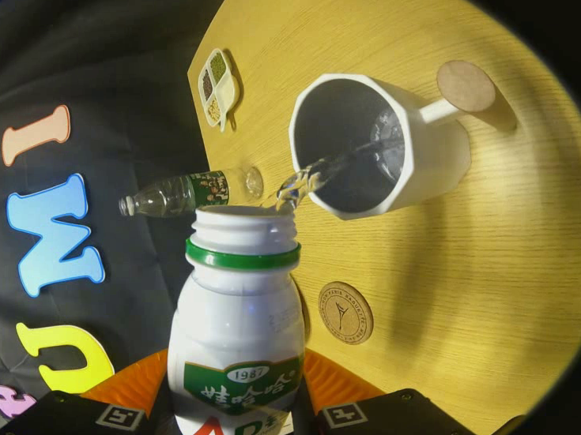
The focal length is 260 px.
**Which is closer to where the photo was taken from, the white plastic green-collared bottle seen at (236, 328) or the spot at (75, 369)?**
the white plastic green-collared bottle seen at (236, 328)

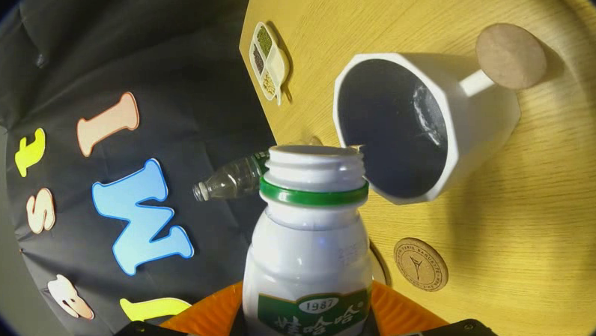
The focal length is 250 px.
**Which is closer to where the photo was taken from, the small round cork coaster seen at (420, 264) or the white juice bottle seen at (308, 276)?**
the white juice bottle

